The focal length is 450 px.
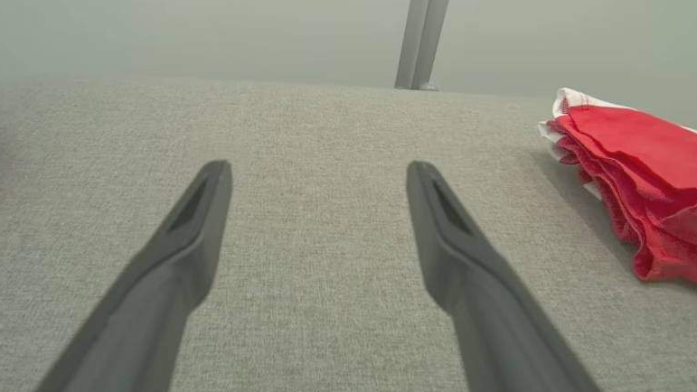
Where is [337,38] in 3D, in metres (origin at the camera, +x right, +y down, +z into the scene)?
(-0.018, -0.270, 0.739)

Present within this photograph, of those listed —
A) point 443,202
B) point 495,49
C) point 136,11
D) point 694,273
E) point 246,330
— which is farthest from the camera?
point 495,49

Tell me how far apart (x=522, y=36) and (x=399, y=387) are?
2.443 ft

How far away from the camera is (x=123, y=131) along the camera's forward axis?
1.118 feet

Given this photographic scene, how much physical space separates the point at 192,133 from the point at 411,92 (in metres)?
0.24

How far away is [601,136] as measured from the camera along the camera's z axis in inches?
12.64

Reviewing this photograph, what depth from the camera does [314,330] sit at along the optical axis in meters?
0.23

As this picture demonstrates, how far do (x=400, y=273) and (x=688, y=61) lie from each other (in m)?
0.90

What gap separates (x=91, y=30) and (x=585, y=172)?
2.404 ft

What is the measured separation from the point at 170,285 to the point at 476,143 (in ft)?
1.15

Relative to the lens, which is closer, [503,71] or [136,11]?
[136,11]

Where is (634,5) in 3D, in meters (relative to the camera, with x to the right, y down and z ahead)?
(0.496, -0.331, 0.778)

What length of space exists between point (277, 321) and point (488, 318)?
6.68 inches

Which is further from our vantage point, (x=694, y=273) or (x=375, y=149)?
(x=375, y=149)

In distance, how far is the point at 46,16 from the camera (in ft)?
2.14

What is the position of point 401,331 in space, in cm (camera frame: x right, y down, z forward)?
(2.6, 6.8, 23.4)

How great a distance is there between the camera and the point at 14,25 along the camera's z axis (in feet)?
2.14

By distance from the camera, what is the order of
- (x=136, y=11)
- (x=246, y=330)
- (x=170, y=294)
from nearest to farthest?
(x=170, y=294) → (x=246, y=330) → (x=136, y=11)

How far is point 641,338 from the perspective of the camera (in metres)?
0.25

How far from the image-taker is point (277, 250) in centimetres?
26.1

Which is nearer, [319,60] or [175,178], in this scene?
[175,178]

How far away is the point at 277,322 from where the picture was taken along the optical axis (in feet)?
0.75

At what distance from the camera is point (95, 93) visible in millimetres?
401
